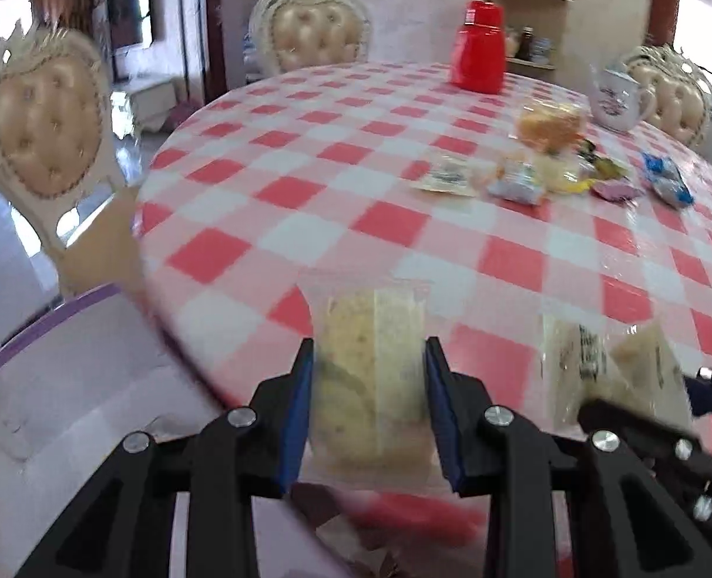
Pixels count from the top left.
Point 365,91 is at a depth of 682 mm.
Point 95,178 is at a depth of 861 mm.
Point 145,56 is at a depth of 2534 mm.
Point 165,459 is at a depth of 72 mm.
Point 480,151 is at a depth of 459 mm.
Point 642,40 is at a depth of 949 mm.
